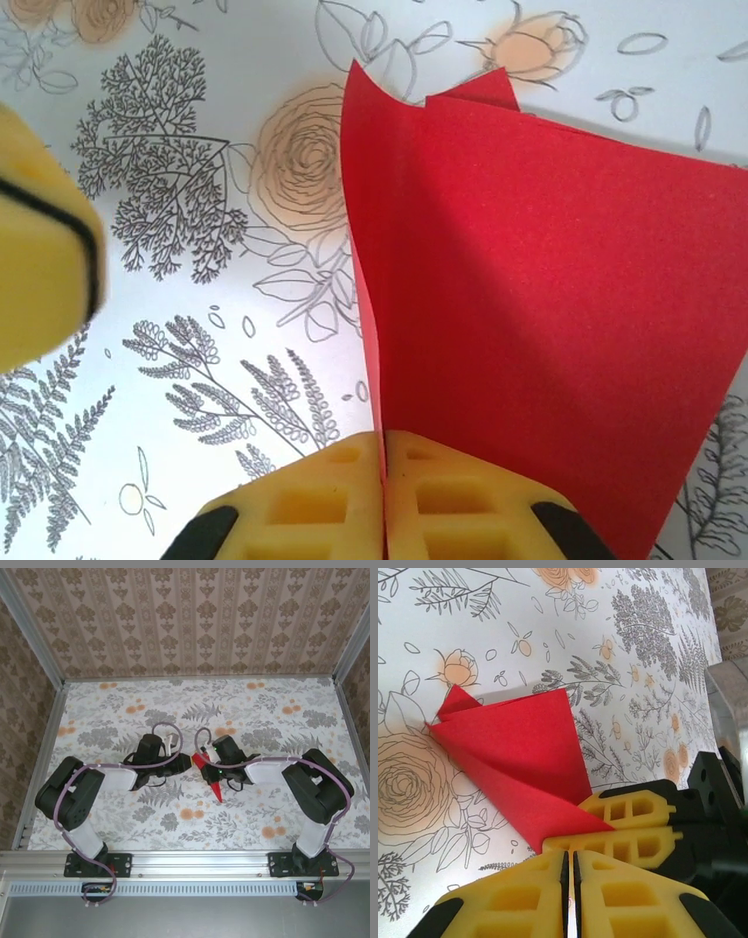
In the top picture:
in-plane offset from the gripper's centerline to the folded red paper located at (539, 292) - Right 3.1 cm, up 3.1 cm.
approach-axis distance from the fingertips to the folded red paper located at (539, 292) - 1.2 cm.
